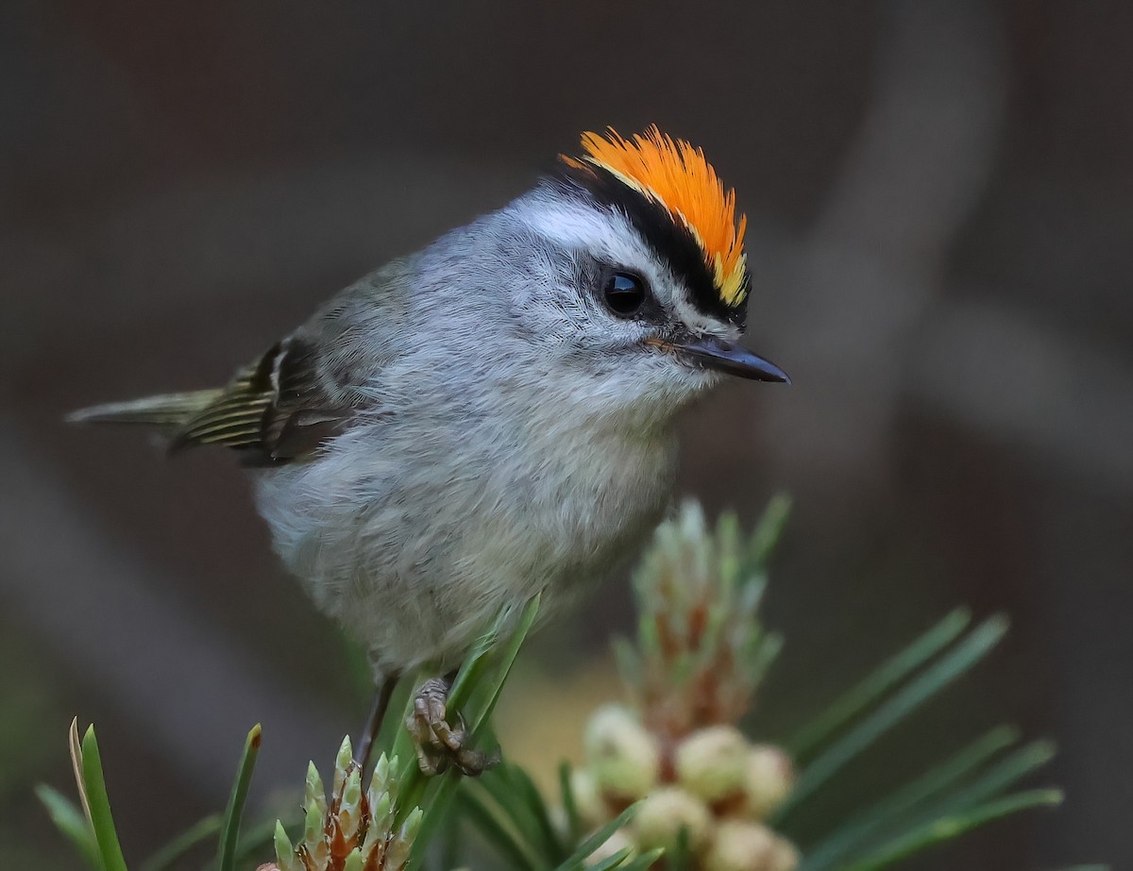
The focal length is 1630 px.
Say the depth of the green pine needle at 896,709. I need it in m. 0.118 metres
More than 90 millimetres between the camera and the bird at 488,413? yes
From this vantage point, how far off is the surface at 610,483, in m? 0.140 metres
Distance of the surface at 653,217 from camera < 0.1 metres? no
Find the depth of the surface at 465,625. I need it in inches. 5.3 inches
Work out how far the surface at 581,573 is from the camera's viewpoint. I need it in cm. 13.9 centimetres
